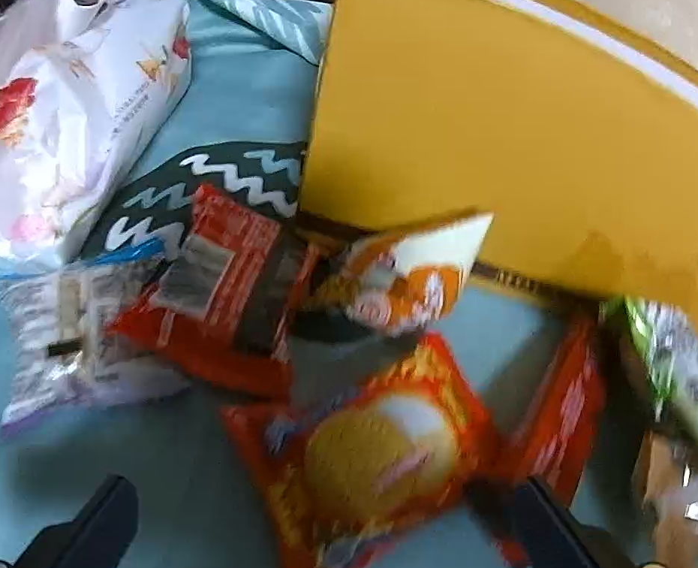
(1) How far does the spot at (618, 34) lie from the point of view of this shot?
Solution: Approximately 0.281 m
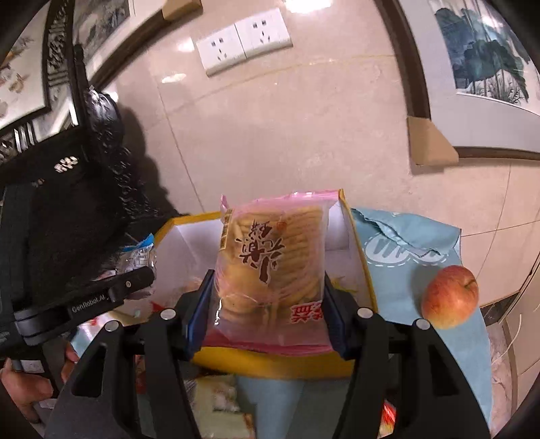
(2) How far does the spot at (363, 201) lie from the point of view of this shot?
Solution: Approximately 0.385 m
